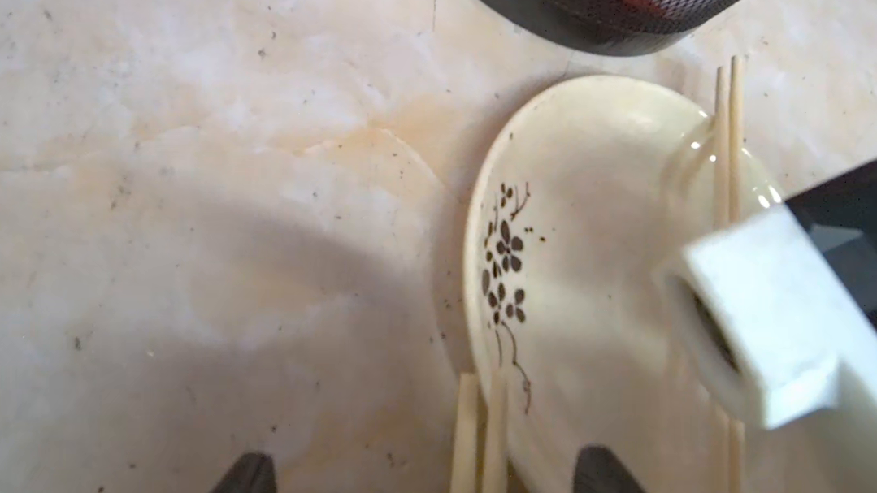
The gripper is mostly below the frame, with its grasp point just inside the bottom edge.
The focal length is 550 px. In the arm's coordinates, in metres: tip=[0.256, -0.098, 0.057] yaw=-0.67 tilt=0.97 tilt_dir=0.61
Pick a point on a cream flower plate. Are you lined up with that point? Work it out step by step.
Cream flower plate: pixel (562, 236)
Where the gripper would land if it went straight down: (347, 469)
Offset right in the picture ≈ 0.066 m
Offset up in the picture ≈ 0.062 m
Picture right, in the arm's axes = (cos(yaw), sin(yaw)) = (cos(-0.67), sin(-0.67)) = (0.784, -0.621)
Picture up, in the arm's axes = (-sin(yaw), cos(yaw)) = (0.621, 0.784)
Move = offset right · picture right + offset up · picture up = 0.066 · (0.784, -0.621) + 0.062 · (0.621, 0.784) = (0.090, 0.008) m
Target = tip + move = (0.256, -0.098) + (0.090, 0.008) = (0.346, -0.090) m
Distance to move = √(0.090² + 0.008²) = 0.090 m
Lined up (within 0.02 m)? 0.090 ≥ 0.02, so no
